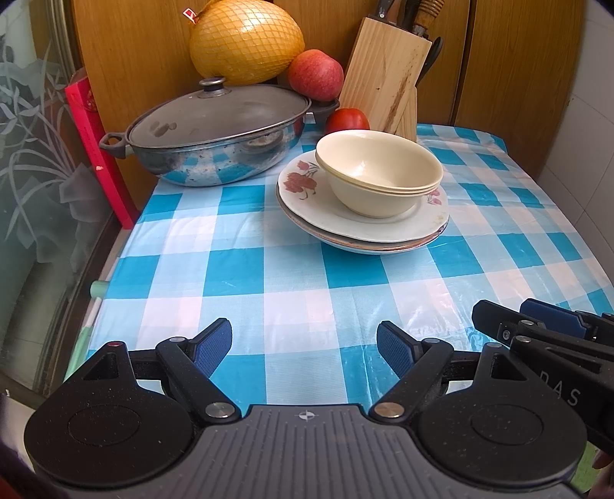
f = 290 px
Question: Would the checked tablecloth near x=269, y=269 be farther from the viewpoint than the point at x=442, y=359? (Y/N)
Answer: Y.

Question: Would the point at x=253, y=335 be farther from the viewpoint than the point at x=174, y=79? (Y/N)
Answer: N.

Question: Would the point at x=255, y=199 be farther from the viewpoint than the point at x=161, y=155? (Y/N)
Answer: Y.

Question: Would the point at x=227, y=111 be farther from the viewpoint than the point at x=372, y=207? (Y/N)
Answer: Y.

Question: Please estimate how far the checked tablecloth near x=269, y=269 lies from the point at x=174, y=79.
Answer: 43.9cm.

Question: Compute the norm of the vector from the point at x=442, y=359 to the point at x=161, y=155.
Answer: 32.2cm.

